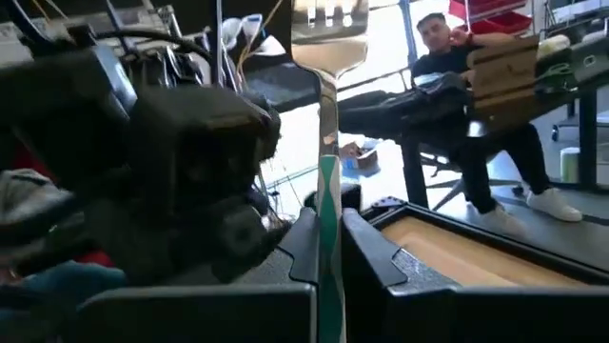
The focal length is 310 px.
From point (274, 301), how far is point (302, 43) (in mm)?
117

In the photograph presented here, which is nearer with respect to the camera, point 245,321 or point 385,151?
point 245,321

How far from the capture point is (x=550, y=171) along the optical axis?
2.263 m

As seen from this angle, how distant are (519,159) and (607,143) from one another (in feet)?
4.166

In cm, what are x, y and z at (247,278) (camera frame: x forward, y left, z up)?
(6.0, 1.1, -2.1)

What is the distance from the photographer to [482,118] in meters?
1.151

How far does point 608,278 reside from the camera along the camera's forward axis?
381 mm

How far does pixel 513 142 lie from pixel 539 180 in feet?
1.033

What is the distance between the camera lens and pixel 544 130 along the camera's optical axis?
9.601 feet

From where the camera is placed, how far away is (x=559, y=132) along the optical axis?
9.045 ft

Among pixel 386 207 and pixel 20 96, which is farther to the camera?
pixel 386 207

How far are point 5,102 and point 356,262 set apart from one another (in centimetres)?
15.9

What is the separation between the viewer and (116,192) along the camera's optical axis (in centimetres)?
15.9

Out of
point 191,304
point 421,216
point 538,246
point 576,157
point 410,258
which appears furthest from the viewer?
point 576,157

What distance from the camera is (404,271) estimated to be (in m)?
0.064

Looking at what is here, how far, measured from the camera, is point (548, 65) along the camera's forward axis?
3.759ft

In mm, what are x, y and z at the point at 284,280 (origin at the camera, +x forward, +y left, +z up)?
(60, 4, -21)
